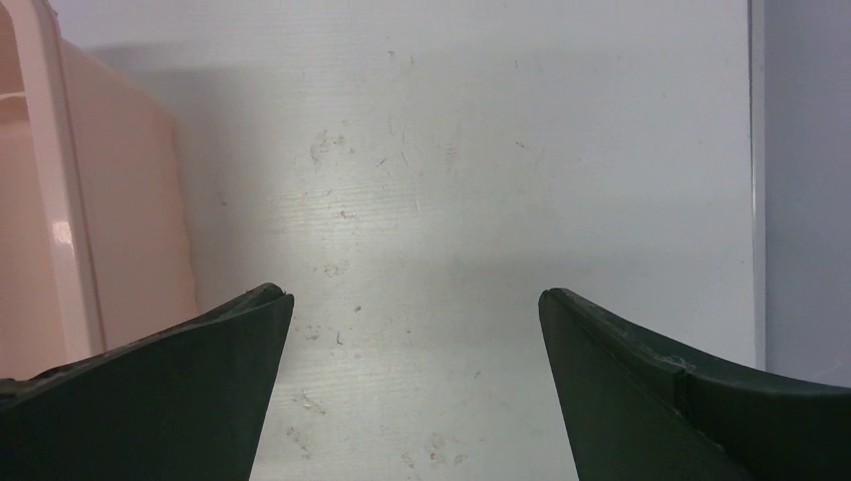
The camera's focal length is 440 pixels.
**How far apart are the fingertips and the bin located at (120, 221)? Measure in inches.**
About 7.3 inches.

